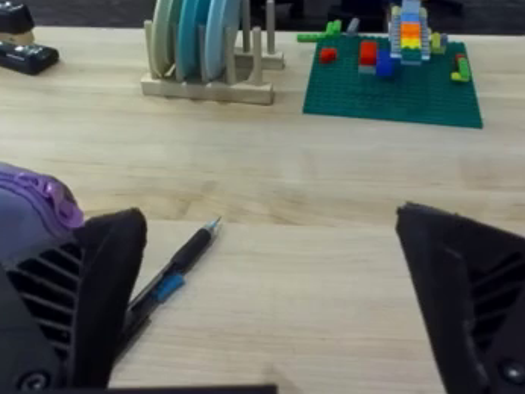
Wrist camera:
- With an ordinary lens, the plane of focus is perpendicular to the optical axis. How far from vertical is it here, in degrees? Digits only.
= 42
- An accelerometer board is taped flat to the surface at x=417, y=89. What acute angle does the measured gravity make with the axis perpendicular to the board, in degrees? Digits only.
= 1
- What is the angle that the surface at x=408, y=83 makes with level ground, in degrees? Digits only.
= 1
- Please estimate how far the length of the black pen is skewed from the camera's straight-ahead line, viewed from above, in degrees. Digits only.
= 31
